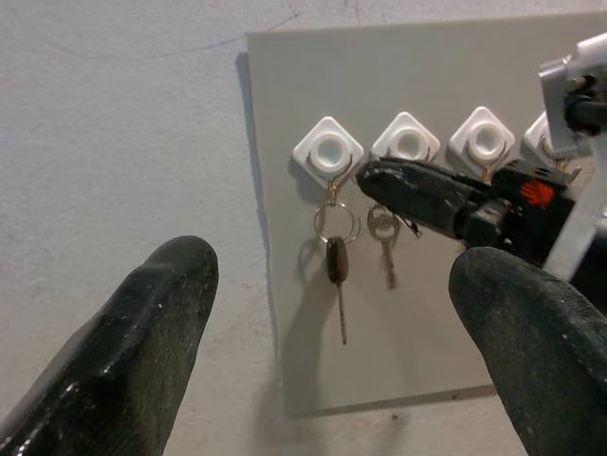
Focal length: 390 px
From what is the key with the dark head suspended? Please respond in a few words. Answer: A ring on the leftmost hook
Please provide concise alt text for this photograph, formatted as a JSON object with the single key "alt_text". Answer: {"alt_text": "Keys hanging from hooks on a wall-mounted board, with black robotic gripper fingers in the foreground"}
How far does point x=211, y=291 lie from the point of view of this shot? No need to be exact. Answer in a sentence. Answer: Relative to the camera, point x=211, y=291 sits at a depth of 4 inches.
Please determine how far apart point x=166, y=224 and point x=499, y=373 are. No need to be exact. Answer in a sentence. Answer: A string stretched from point x=166, y=224 to point x=499, y=373 would measure 9 inches.
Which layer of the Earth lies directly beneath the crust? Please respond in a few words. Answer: The mantle
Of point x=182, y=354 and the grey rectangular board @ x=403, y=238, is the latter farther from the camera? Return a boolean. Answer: true
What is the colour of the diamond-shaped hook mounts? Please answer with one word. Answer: White
